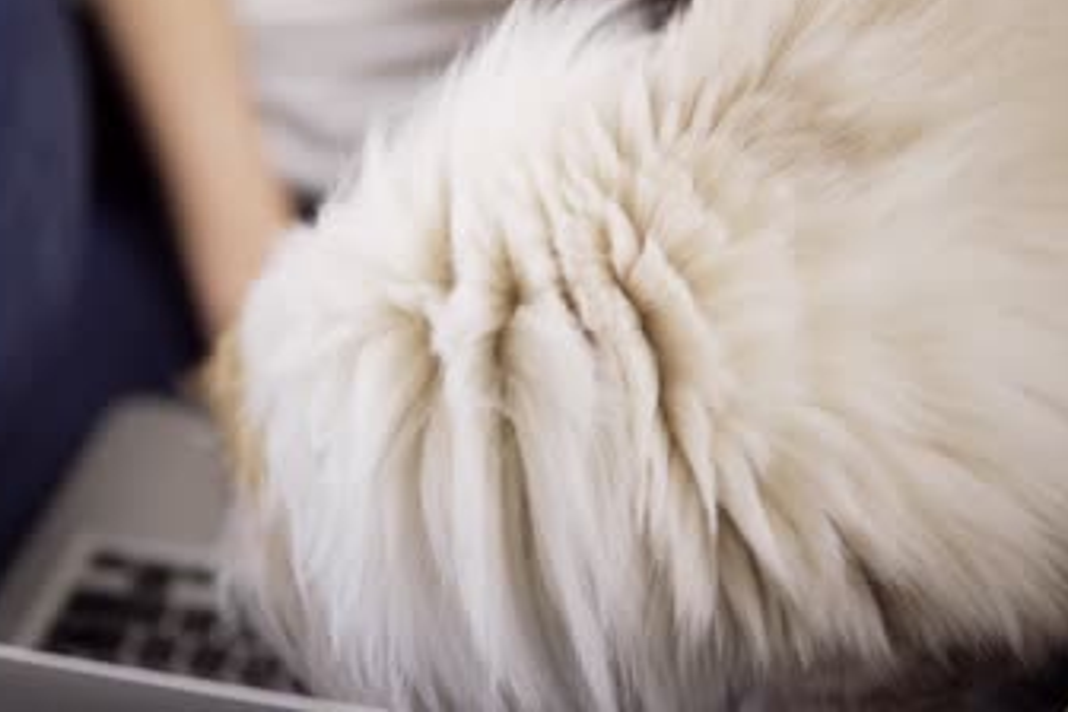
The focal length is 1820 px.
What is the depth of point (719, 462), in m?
0.538
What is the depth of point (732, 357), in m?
0.537
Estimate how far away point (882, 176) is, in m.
0.542
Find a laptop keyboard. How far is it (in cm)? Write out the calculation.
Position in the image: (160, 624)
Edges: (68, 592), (303, 688)
Size in the image = √((303 − 68)² + (688 − 592)²) = 254 px
Physical size ≈ 11.0 cm
Distance from the camera = focal length × physical size / size in the image = 1820 × 11.0 / 254 = 78.8 cm
